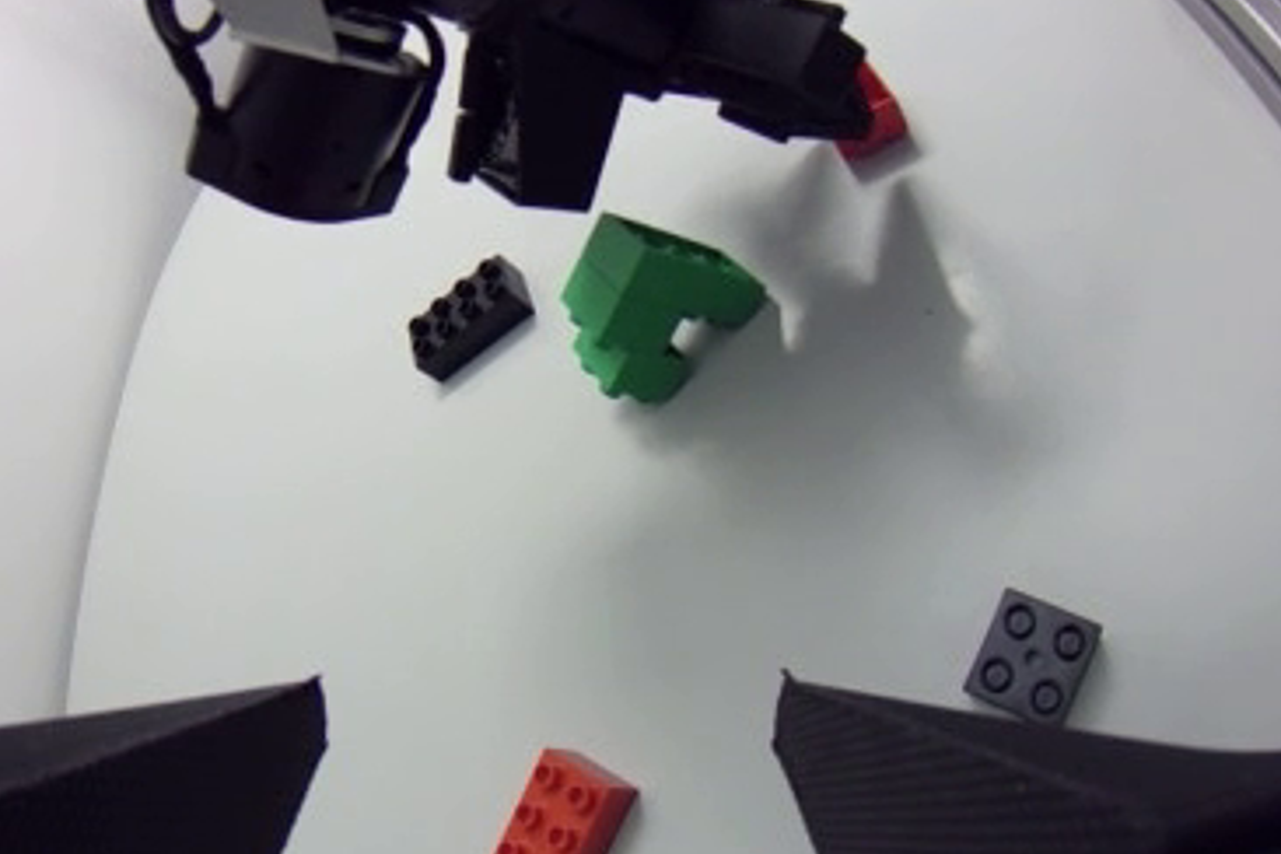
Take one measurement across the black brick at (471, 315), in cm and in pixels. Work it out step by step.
Actual size ≈ 6.7 cm
Edges: (414, 360), (523, 277)
Apparent size = √((523 − 414)² + (360 − 277)²) = 137 px
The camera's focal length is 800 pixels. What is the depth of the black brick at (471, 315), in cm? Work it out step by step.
Depth = focal length × actual size / apparent size = 800 × 6.7 / 137 = 39.1 cm
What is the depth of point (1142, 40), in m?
0.216
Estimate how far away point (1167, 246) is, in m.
0.198
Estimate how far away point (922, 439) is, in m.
0.240
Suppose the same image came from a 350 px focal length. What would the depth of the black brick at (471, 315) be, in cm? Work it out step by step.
Depth = focal length × actual size / apparent size = 350 × 6.7 / 137 = 17.1 cm
